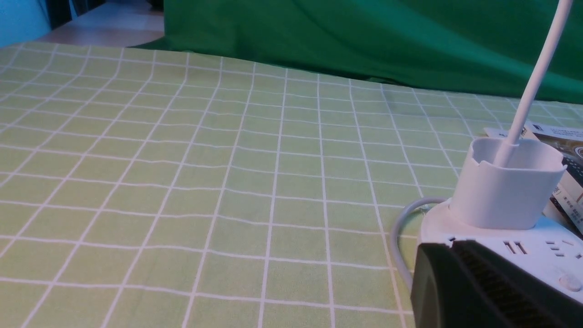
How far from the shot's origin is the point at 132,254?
1.028 feet

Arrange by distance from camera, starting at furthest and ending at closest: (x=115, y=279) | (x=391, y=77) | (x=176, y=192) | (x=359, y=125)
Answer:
(x=391, y=77) > (x=359, y=125) > (x=176, y=192) > (x=115, y=279)

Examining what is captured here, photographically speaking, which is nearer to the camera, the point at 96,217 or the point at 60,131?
the point at 96,217

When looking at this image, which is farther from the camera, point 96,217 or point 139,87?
point 139,87

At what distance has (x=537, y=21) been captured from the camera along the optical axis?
1.864 ft

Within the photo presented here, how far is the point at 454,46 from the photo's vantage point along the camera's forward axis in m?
0.596

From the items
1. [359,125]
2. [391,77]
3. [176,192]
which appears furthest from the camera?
[391,77]

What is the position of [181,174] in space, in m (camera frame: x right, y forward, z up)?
(-0.110, 0.403, -0.005)

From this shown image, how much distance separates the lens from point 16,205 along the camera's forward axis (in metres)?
0.351

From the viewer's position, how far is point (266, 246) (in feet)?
1.078

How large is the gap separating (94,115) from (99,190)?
15.6 cm

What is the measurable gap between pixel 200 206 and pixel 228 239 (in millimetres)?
50

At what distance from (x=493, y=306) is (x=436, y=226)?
0.244 m

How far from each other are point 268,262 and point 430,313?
0.727 ft

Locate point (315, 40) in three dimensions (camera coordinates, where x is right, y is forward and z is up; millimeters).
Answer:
(33, 624, 195)

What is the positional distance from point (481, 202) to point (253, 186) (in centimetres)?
19.9

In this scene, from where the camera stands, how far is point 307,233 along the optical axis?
1.126 feet

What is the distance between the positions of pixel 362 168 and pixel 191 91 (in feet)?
0.892

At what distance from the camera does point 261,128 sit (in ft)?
1.608

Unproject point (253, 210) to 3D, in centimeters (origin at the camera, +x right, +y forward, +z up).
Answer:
(-3.5, 36.5, -3.7)

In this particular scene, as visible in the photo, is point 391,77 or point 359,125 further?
point 391,77

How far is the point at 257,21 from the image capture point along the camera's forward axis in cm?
62.1

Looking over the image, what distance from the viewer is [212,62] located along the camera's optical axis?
2.150 ft
